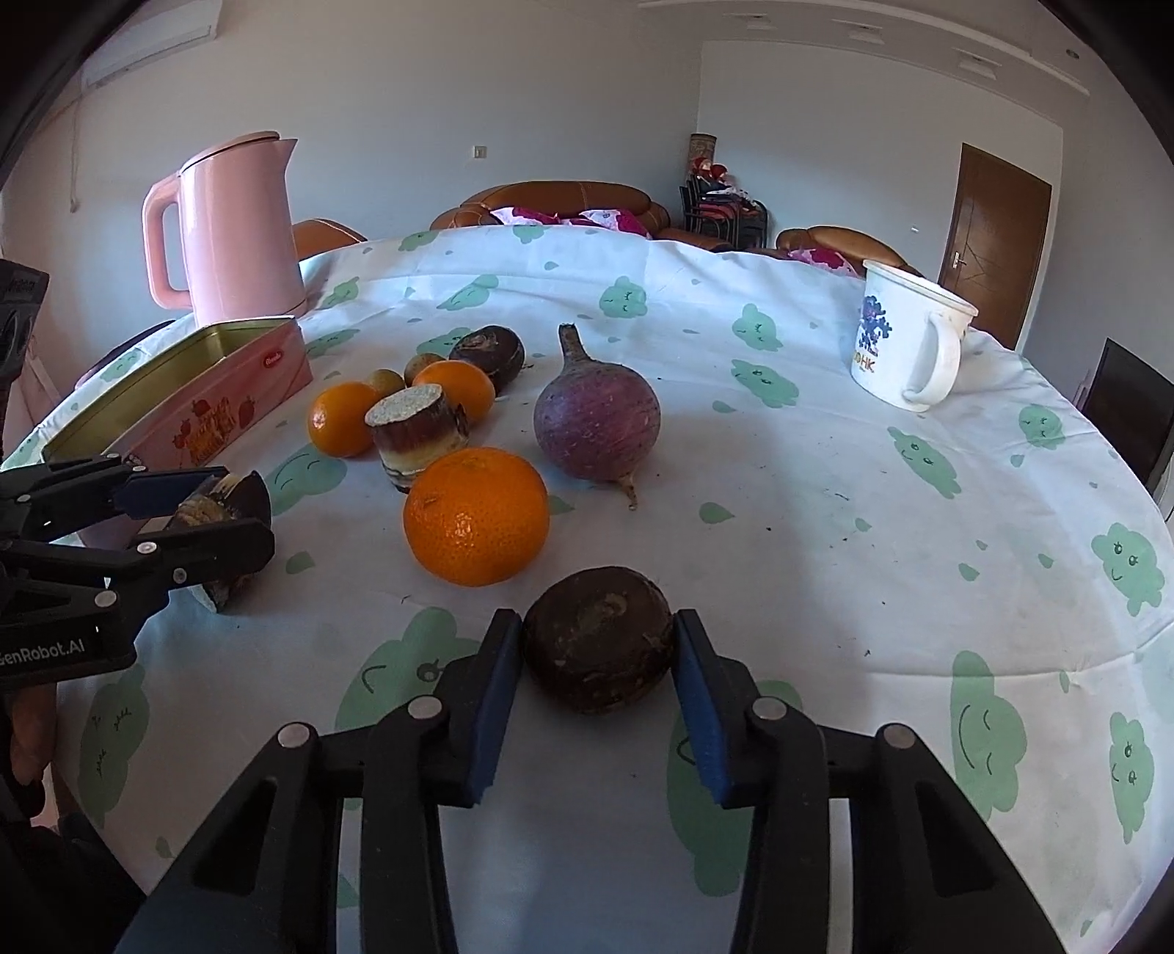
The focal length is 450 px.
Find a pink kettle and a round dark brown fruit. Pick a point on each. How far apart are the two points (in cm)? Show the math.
Pink kettle: at (242, 269), depth ≈ 29.9 cm
Round dark brown fruit: at (596, 637), depth ≈ 10.3 cm
Difference in the image plane ≈ 43.9 cm
Depth difference = 29.9 - 10.3 = 19.6 cm
Total distance = √(difference in the image plane² + depth difference²) = √(43.9² + 19.6²) = 48.1 cm
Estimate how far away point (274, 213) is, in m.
0.299
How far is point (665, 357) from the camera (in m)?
0.284
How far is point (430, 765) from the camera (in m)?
0.062
